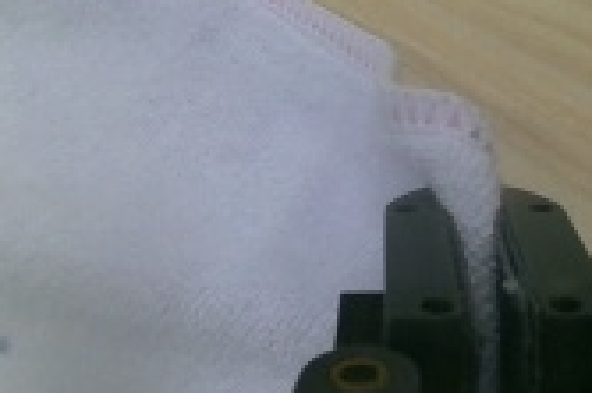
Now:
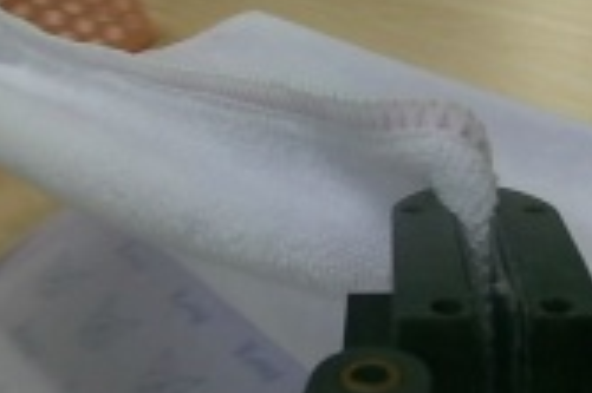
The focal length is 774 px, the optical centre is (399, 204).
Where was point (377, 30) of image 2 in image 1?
out of view
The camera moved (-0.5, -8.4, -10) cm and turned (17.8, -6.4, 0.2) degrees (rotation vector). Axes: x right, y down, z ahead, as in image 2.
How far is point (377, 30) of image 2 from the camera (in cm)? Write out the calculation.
In image 1: out of view, so can't triangulate
Depth by eye ≈ 48.0 cm
